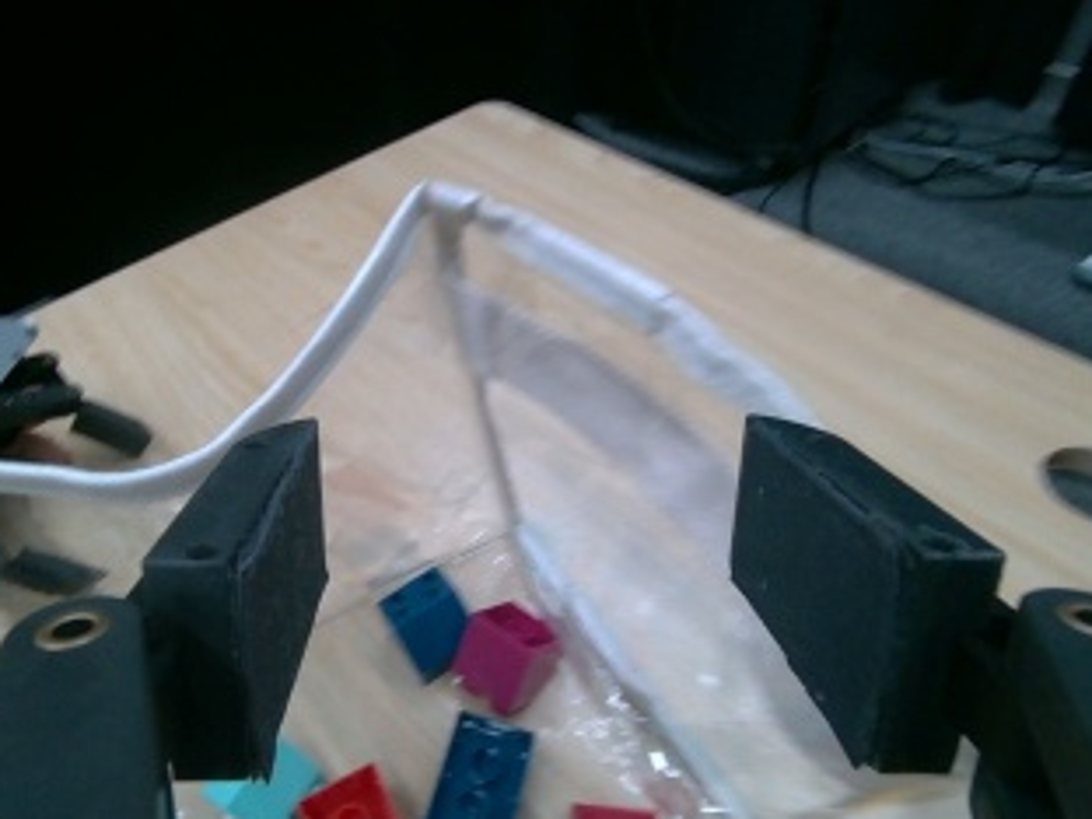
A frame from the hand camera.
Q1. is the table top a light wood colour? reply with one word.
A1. yes

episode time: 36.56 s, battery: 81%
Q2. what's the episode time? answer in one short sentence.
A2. the episode time is 36.56 s.

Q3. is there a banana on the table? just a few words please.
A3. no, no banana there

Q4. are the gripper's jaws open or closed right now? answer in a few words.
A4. open, nothing between the pads

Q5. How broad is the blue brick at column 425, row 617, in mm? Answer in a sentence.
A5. I'd estimate 29 millimetres.

